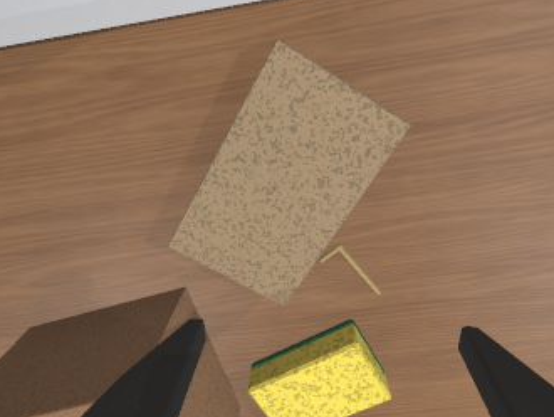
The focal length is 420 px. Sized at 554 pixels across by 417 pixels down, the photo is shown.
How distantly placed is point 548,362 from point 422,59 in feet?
0.781

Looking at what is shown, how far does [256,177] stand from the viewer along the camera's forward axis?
23.4cm

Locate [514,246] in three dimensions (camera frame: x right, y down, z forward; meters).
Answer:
(0.156, 0.025, 0.270)

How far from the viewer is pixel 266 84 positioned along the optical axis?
217mm

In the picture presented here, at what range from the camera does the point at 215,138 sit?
0.841ft

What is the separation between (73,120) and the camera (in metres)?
0.257

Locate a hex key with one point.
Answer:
[353, 263]

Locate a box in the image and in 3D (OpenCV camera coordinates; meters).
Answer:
(286, 175), at (0.006, -0.018, 0.233)

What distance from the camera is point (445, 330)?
11.61 inches

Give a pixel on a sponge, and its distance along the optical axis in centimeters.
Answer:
[318, 380], 27.9 centimeters

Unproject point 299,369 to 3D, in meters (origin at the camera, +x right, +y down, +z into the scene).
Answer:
(0.016, 0.108, 0.278)

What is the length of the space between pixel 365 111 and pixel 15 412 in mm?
236

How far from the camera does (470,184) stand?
0.846 ft

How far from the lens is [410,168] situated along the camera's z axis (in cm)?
25.7

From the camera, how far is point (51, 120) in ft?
0.846
